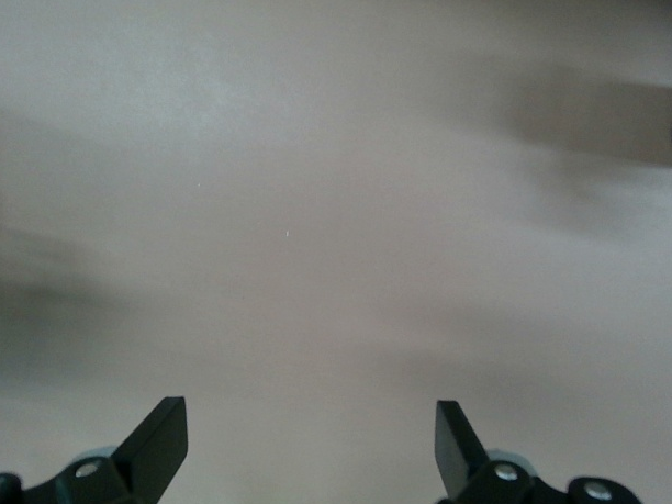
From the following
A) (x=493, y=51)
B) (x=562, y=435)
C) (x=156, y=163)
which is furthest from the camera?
(x=562, y=435)

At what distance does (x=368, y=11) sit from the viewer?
1.694 feet

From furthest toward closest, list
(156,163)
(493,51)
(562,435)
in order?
(562,435) → (156,163) → (493,51)

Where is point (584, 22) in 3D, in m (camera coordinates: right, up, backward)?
(0.303, 0.280, -0.511)

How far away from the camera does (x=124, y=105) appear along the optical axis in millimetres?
542

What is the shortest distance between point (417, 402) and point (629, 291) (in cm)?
32.5

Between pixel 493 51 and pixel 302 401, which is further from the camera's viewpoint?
pixel 302 401

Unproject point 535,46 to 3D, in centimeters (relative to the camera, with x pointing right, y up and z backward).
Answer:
(24.5, 25.3, -51.7)

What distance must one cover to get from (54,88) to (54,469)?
0.541m

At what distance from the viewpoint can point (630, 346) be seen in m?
0.574

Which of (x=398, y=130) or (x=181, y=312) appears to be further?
(x=181, y=312)

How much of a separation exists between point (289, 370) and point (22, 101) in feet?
1.613

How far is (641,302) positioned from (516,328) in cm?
17.2

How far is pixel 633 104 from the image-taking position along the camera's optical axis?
0.524m

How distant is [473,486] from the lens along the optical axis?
4.00 inches

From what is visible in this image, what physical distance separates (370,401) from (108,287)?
1.298ft

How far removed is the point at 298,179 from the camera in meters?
0.551

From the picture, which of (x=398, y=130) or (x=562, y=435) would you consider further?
(x=562, y=435)

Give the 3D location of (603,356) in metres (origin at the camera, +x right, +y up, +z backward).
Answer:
(0.372, -0.145, -0.578)

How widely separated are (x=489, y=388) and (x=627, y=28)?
0.492 metres

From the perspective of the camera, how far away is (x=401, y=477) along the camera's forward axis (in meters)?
0.616

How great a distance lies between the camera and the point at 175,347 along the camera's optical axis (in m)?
0.593

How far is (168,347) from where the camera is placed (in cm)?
59.3
